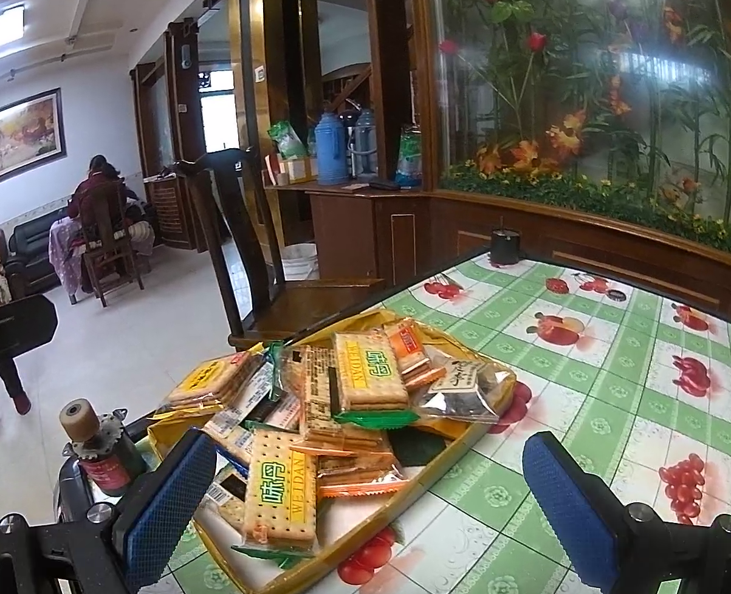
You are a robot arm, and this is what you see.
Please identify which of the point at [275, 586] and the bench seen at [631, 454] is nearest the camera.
the point at [275, 586]
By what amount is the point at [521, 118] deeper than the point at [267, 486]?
98.3 centimetres
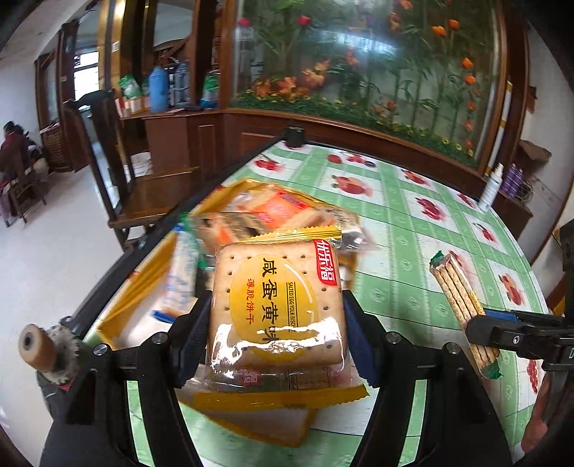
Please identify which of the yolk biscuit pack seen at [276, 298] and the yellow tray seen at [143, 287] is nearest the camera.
the yolk biscuit pack
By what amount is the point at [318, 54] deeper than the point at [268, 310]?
84.6 centimetres
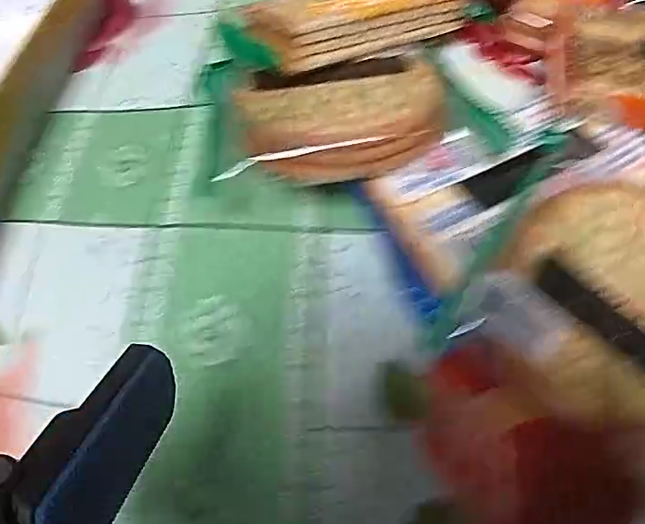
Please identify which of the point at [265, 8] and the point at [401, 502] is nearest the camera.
the point at [401, 502]
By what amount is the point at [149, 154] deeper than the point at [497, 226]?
5.3 centimetres
